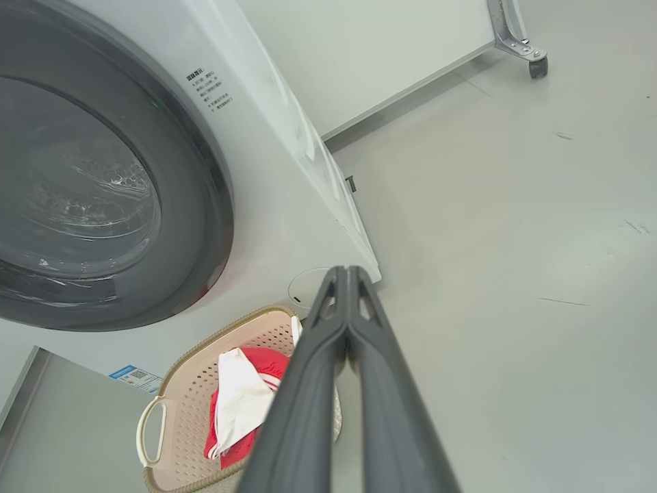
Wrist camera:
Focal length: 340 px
> whats closer to the camera the spot at (464,364) or the spot at (420,44)
the spot at (464,364)
> What's the range from the camera to the spot at (653,273), in centimetres?
around 42.1 centimetres
> Is the spot at (417,285) nearer to the camera than the spot at (467,33), or the other way round?
the spot at (417,285)
> Please report the distance between the lens and the spot at (527,398). I need it in centimetres.
around 40.8 centimetres
